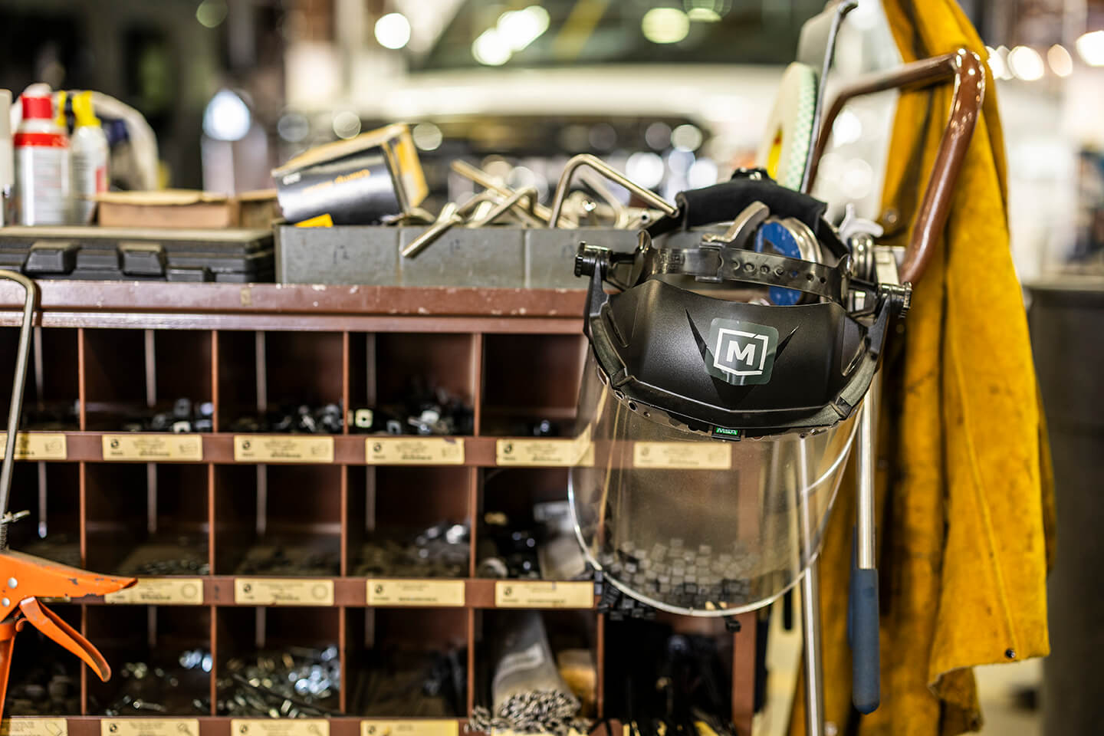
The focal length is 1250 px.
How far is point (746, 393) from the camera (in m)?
0.946
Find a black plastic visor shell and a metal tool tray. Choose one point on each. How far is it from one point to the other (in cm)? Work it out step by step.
Black plastic visor shell: at (684, 354), depth ≈ 95.4 cm
Metal tool tray: at (441, 255), depth ≈ 121.1 cm
Difference across the image ≈ 23.0 cm
Depth difference = 121.1 − 95.4 = 25.7 cm
Distance = √(difference across the image² + depth difference²) = √(23.0² + 25.7²) = 34.5 cm
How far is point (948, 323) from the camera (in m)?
1.203
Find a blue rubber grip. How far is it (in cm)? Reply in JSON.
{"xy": [865, 641], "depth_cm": 109.2}
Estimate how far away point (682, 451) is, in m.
1.142
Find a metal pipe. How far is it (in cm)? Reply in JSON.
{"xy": [948, 143], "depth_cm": 113.8}
